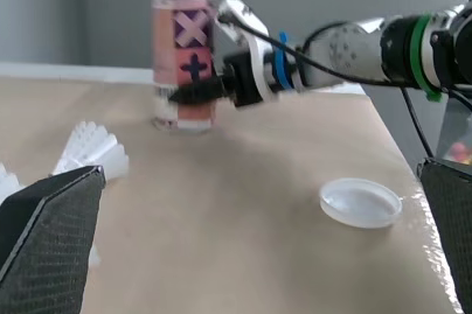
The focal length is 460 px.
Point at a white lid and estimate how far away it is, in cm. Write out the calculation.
Location: (358, 203)
Opposite edges: (320, 203), (401, 203)
Size in the image = 401 - 320 = 81 px
True size ≈ 6.9 cm
Depth = focal length * true size / size in the image = 460 * 6.9 / 81 = 39.2 cm
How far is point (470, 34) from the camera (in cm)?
33.1
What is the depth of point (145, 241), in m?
0.325
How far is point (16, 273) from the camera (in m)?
0.063
